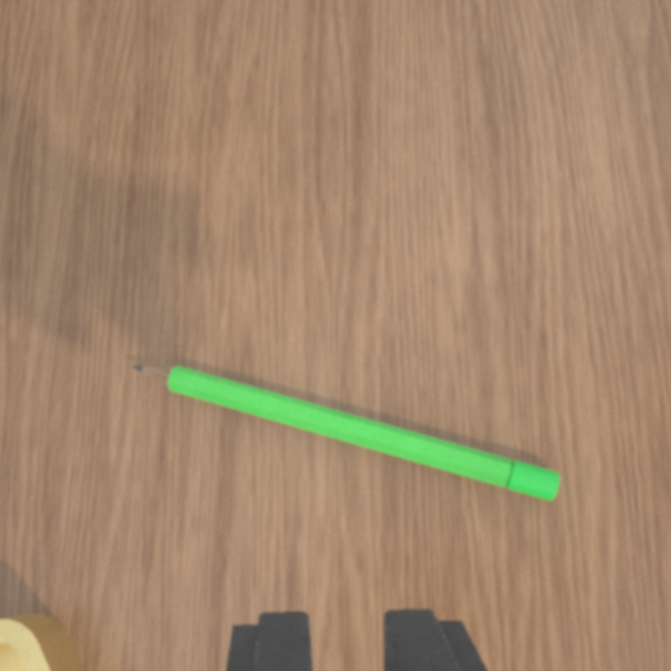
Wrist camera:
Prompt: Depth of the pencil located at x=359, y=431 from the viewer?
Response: 0.22 meters.

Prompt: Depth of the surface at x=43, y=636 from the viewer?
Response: 0.21 meters.

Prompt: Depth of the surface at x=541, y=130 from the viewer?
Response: 0.26 meters.

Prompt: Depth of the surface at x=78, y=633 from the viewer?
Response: 0.23 meters.

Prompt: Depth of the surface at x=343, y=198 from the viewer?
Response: 0.26 meters.

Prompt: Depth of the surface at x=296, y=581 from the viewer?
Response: 0.22 meters.

